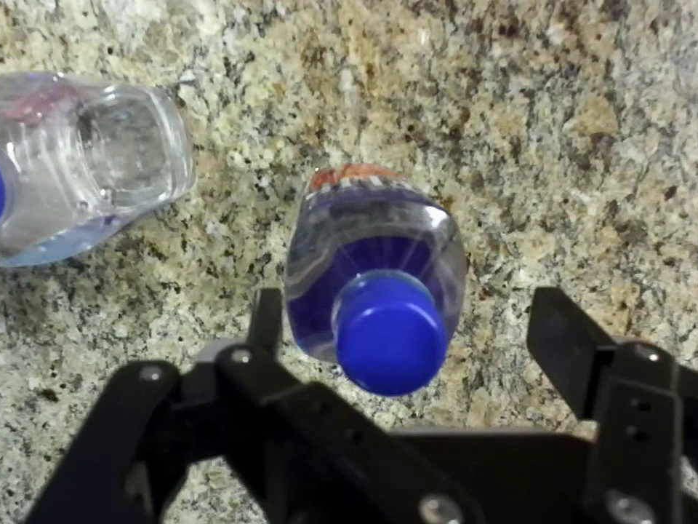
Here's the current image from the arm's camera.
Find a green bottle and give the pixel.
I can't see the green bottle here.

Along the viewing direction, how far away is the point at 613,451?
about 8 cm

Locate a blue-capped bottle and estimate the distance from the camera (cm).
388,342, 14 cm

